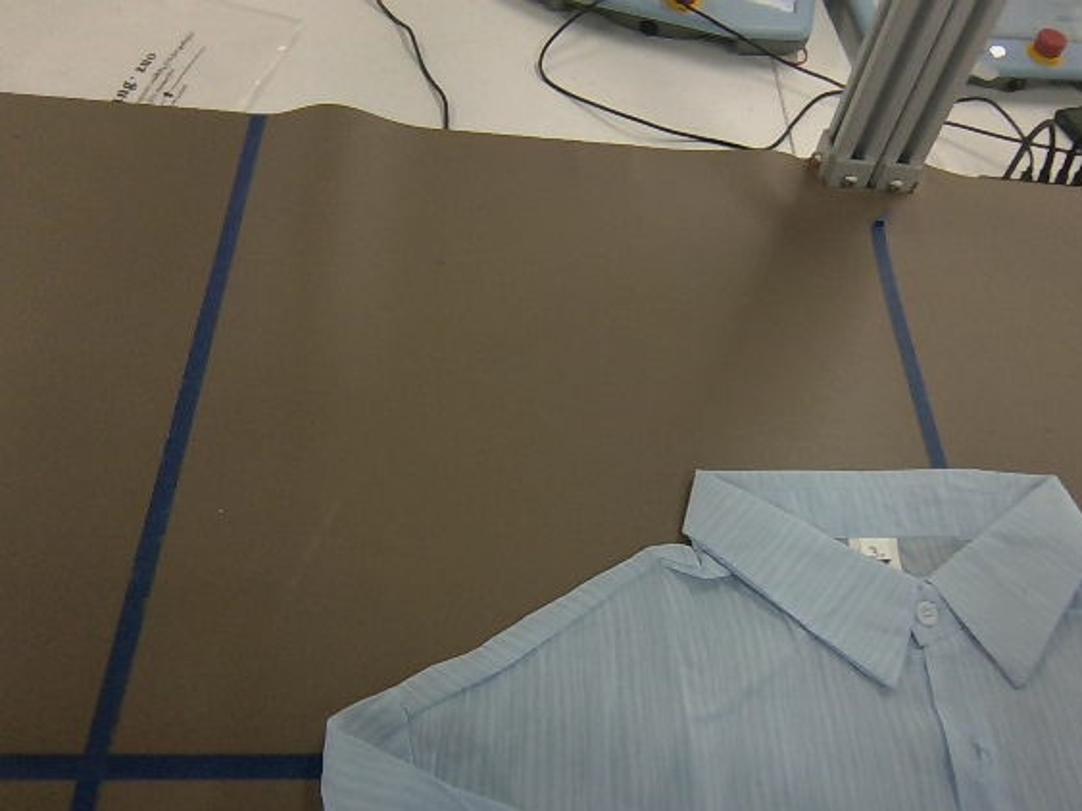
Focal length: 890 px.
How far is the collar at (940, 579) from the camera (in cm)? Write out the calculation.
Real span ≈ 18.2 cm
Edges: (740, 579), (1081, 579)
Span in pixels = 1081 − 740 = 341 px
Distance = focal length × real span ÷ span in pixels = 890 × 18.2 ÷ 341 = 47.5 cm
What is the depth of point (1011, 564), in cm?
46.4
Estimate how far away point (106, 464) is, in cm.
42.7
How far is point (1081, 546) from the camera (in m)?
0.47
